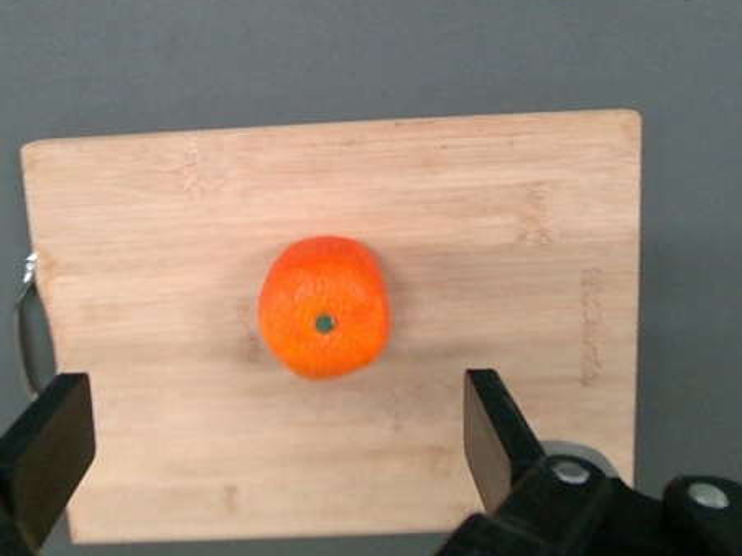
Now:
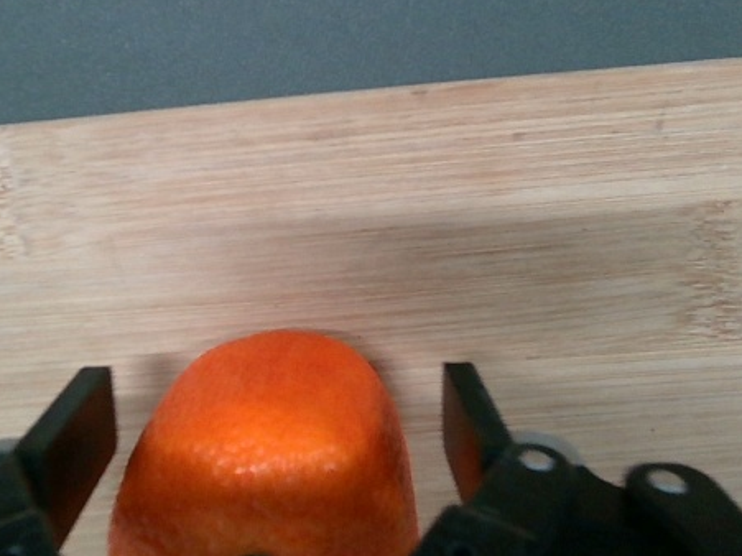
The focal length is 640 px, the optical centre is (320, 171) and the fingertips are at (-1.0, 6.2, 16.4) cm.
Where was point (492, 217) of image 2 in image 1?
[430, 185]
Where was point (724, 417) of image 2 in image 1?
[540, 286]
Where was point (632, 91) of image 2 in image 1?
[498, 127]
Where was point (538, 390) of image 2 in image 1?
[451, 271]
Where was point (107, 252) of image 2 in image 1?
[242, 196]
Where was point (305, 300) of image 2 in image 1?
[338, 222]
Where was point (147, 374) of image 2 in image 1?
[258, 258]
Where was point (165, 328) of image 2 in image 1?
[268, 235]
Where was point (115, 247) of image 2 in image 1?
[246, 194]
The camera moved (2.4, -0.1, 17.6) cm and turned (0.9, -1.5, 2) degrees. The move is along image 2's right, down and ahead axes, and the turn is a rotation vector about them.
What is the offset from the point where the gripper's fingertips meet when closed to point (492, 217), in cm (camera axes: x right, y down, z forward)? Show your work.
In image 1: (430, 185)
Lens distortion: small
Without the rotation = (430, 185) rotated by (-0.9, 1.5, -2) degrees = (448, 191)
Parallax in x = 448 - 492 = -44 px
Pixels from centre = 448 - 320 = 128 px
Depth = (focal length * move right - pixels from centre * move ahead) / parallax = (640 * 2.4 - 128 * 17.6) / (-44) = (1536 - 2252.8) / (-44) = -716.8 / (-44) = 16.3 cm
Right of the camera = (x - centre x) * depth / focal length = (492 - 320) * 16.3 / 640 = 4.4 cm
Down from the camera = (y - centre y) * depth / focal length = (217 - 171) * 16.3 / 640 = 1.2 cm
From the fingertips = (right, down, depth) - fingertips = (4.4, 1.2, 16.3) - (-1.0, 6.2, 16.4) = (5.4, -5.0, -0.1) cm
Between the fingers? no
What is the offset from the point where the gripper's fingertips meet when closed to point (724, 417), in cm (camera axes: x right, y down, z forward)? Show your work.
In image 1: (540, 286)
Lens distortion: small
Without the rotation = (540, 286) rotated by (-0.9, 1.5, -2) degrees = (564, 289)
Parallax in x = 564 - 724 = -160 px
Pixels from centre = 564 - 320 = 244 px
Depth = (focal length * move right - pixels from centre * move ahead) / parallax = (640 * 2.4 - 244 * 17.6) / (-160) = (1536 - 4294.4) / (-160) = -2758.4 / (-160) = 17.2 cm
Right of the camera: about 11.0 cm
Down from the camera: about 6.7 cm
From the fingertips = (right, down, depth) - fingertips = (11.0, 6.7, 17.2) - (-1.0, 6.2, 16.4) = (12.0, 0.5, 0.8) cm
Between the fingers? no
